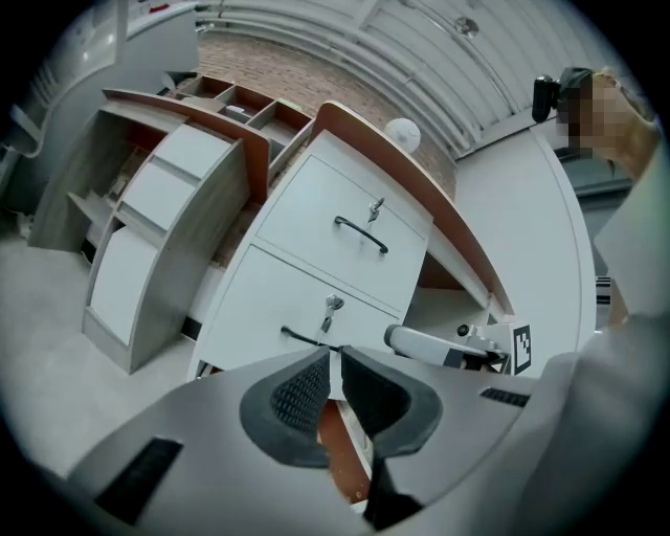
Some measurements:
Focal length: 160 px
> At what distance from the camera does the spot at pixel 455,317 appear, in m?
0.608 m
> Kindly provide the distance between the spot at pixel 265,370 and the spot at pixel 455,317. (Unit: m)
0.822 m
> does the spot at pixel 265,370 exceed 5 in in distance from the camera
nope
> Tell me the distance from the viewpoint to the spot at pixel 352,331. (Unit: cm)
25.9 cm
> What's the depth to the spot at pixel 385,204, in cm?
29.5 cm
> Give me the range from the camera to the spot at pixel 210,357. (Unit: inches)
7.0 in
